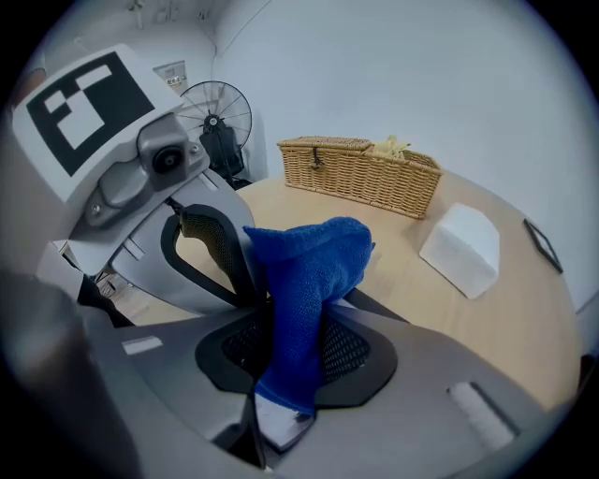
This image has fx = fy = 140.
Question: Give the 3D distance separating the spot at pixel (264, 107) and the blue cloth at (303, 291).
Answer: 166.0 cm

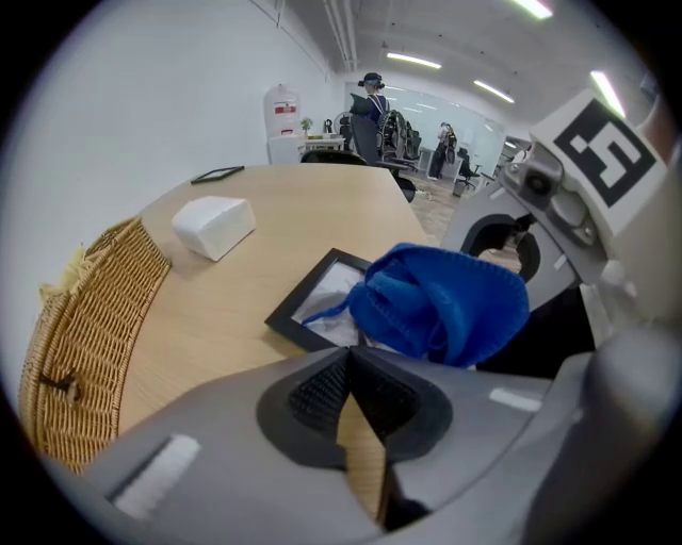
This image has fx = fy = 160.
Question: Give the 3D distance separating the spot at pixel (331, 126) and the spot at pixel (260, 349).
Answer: 411.1 cm

